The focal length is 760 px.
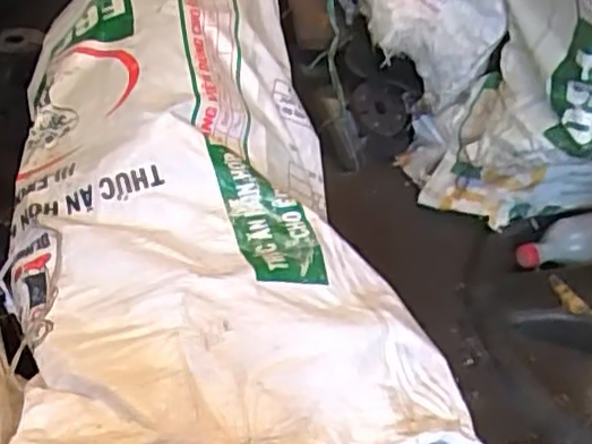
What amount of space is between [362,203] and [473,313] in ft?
0.864

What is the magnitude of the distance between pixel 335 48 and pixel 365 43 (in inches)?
3.98

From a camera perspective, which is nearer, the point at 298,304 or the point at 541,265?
the point at 298,304

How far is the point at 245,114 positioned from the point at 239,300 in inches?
12.06

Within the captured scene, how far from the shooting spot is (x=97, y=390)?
2.345 feet

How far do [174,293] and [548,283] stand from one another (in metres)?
0.609

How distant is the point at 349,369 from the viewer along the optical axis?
79.9 cm

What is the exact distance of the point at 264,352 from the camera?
0.770 m

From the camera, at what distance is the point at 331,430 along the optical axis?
2.510ft

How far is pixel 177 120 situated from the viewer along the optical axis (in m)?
0.919

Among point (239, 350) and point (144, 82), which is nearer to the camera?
point (239, 350)

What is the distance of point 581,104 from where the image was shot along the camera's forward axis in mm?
1124

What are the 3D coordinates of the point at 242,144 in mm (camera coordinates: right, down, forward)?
(-70, -100, 984)

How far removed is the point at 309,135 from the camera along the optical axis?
44.00 inches

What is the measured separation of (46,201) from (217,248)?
0.231 meters

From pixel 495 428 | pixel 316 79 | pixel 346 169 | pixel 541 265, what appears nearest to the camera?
pixel 495 428

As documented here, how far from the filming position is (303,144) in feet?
3.644

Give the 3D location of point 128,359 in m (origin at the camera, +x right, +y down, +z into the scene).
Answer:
(-0.165, 0.136, 0.734)

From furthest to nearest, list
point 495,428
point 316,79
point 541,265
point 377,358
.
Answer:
1. point 316,79
2. point 541,265
3. point 495,428
4. point 377,358

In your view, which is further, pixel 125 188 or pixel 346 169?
pixel 346 169

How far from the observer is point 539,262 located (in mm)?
1229

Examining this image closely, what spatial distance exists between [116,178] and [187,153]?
9.2 cm

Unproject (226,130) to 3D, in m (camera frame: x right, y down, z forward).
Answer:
(-0.090, -0.116, 0.973)
